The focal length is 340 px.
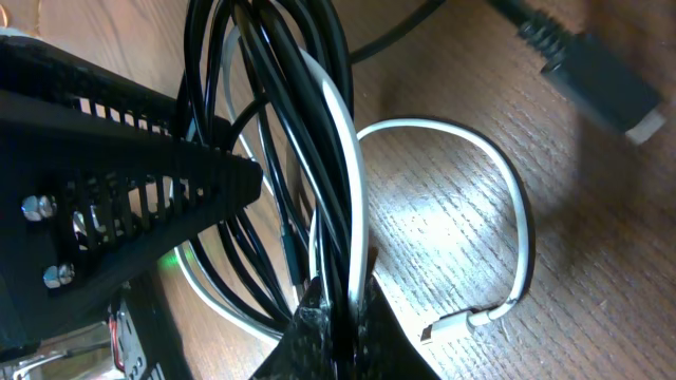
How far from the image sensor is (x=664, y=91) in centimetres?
9.0

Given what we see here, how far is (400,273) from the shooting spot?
149mm

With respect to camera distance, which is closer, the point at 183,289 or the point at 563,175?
the point at 563,175

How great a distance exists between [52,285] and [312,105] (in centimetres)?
8.2

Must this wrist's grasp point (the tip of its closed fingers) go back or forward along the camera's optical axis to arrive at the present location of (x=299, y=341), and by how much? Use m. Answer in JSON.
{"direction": "back", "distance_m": 0.030}

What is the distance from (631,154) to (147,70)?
0.34 meters

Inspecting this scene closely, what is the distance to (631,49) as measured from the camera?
0.09 m

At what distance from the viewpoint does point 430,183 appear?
136mm

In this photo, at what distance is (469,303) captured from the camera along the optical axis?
0.427ft

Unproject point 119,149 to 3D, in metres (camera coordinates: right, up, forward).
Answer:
(-0.055, 0.010, 0.086)

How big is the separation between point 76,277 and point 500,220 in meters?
0.13

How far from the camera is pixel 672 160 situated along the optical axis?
90 mm

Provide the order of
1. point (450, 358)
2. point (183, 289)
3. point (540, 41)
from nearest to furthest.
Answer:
1. point (540, 41)
2. point (450, 358)
3. point (183, 289)

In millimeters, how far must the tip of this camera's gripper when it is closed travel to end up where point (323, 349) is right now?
28

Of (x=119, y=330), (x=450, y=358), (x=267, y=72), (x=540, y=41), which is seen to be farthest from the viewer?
(x=119, y=330)

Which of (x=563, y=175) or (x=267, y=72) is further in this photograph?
(x=563, y=175)

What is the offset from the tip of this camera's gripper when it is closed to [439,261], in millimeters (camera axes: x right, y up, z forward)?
(42, 6, 42)

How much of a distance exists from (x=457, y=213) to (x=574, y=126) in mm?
47

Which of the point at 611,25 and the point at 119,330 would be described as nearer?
the point at 611,25

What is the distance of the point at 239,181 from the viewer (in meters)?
0.12

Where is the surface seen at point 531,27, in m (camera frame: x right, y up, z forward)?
(0.062, 0.051, 0.108)

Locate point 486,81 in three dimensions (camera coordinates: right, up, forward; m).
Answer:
(0.053, 0.037, 0.119)

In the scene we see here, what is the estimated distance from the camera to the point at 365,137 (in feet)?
0.51

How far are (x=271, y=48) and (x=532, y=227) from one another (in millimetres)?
99

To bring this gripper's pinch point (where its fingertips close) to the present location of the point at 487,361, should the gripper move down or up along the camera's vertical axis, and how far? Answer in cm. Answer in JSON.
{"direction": "down", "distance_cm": 3.0}

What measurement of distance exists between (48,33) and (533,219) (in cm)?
71.3

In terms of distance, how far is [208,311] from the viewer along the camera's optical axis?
268 millimetres
